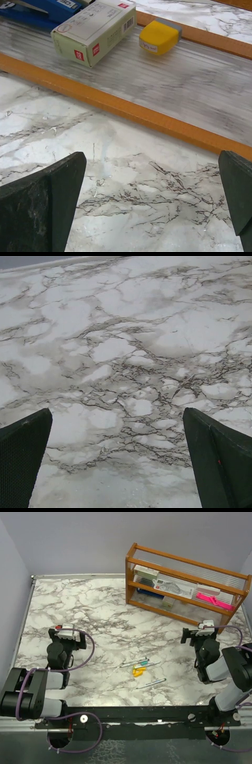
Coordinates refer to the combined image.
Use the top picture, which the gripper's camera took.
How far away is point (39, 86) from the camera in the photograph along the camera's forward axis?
29.9 cm

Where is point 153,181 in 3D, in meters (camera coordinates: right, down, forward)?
(0.027, 0.053, 0.216)

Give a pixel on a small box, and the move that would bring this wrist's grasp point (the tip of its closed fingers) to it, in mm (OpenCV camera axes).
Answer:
(93, 29), offset (-56, -136, 134)

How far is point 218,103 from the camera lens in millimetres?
268

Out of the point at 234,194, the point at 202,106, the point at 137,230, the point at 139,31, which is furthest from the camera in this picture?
the point at 139,31

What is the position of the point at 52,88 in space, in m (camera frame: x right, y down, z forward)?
(-0.081, -0.042, 0.273)

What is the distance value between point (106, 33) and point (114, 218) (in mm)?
211

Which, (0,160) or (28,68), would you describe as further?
(28,68)

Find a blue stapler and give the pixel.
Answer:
(39,8)

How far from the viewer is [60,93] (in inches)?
11.41

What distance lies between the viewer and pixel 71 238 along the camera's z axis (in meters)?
0.192

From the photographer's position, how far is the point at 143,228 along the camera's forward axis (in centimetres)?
19.2

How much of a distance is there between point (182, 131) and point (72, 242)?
0.135 metres

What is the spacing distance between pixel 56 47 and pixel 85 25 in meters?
0.045

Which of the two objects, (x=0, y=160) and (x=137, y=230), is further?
(x=0, y=160)

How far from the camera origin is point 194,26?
14.63 inches

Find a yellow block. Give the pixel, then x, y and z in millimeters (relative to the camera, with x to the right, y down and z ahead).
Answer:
(159, 36), at (44, -116, 294)

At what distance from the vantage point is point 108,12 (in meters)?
0.302

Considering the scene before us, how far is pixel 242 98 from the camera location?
10.70 inches

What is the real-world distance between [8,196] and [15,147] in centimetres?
18.0
